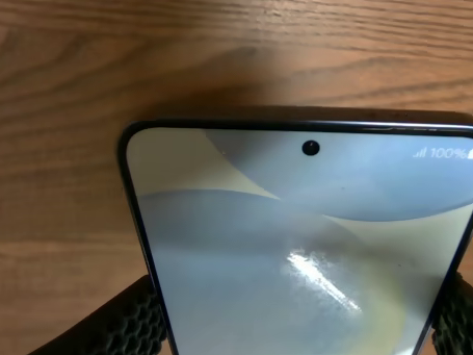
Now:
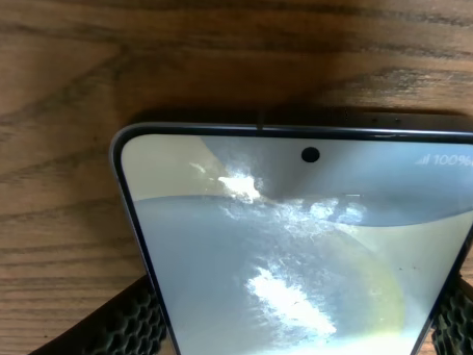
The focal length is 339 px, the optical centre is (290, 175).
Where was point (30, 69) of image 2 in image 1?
[111, 49]
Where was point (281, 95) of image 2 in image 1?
[206, 58]
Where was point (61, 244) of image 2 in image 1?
[104, 139]
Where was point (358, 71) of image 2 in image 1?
[232, 48]
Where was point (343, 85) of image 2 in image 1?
[228, 54]
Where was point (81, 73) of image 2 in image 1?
[131, 51]
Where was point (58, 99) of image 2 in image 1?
[120, 61]
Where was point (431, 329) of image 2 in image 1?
on the gripper
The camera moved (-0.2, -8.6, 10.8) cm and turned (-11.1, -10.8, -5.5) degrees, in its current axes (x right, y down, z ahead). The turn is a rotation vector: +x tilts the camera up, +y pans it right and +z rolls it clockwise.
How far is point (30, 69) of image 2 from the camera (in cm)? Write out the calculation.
Same point in image 1: (111, 49)
Lens distortion: small
Without the rotation = (111, 49) rotated by (11.1, 10.8, 5.5) degrees = (189, -34)
Parallax in x = 189 − 30 = 159 px
Pixels from centre = 189 − 290 = -101 px
Depth = (focal length × move right − pixels from centre × move ahead) / parallax = (339 × (-0.2) − (-101) × 10.8) / 159 = (-67.8 − (-1090.8)) / 159 = 1023 / 159 = 6.4 cm
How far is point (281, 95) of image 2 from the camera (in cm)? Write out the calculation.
Same point in image 1: (206, 58)
Lens distortion: small
Without the rotation = (206, 58) rotated by (11.1, 10.8, 5.5) degrees = (283, -23)
Parallax in y = -23 − 95 = -118 px
Pixels from centre = -23 − 175 = -198 px
Depth = (focal length × move down − pixels from centre × move ahead) / parallax = (339 × (-8.6) − (-198) × 10.8) / (-118) = (-2915.4 − (-2138.4)) / (-118) = -777 / (-118) = 6.6 cm
